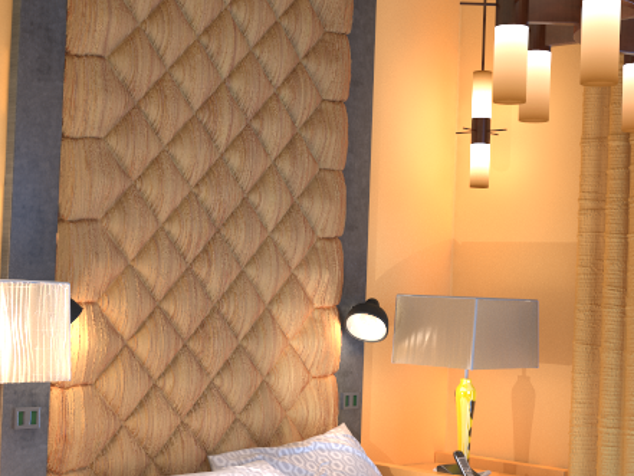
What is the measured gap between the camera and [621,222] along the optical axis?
5.43m

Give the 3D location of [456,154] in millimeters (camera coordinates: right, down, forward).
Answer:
(670, -403, 6244)

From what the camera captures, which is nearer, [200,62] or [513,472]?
[200,62]

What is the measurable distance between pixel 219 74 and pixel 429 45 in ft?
4.84

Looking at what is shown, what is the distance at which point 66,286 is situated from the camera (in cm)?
378

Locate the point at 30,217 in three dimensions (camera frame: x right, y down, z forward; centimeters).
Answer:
(-98, -7, 432)

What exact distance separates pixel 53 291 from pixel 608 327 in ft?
8.55

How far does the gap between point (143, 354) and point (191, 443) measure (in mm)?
425

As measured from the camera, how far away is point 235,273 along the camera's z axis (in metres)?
5.01

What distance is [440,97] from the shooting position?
20.2 feet

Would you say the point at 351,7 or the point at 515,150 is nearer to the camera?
the point at 351,7

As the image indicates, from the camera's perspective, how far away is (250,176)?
16.6 ft

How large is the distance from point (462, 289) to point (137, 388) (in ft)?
6.85

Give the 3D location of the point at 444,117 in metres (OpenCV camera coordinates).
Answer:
(0.61, -0.58, 6.19)

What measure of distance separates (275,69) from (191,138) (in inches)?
21.9

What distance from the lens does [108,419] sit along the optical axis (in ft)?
14.8

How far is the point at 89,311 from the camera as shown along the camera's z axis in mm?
4468

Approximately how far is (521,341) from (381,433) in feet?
2.57

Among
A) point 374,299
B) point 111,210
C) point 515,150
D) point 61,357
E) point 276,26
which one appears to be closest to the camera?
point 61,357

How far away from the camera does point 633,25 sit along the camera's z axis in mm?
3704

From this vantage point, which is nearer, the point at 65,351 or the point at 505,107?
the point at 65,351

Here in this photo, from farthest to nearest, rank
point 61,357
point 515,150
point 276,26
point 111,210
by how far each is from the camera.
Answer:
point 515,150
point 276,26
point 111,210
point 61,357

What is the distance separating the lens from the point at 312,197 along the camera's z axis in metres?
5.35
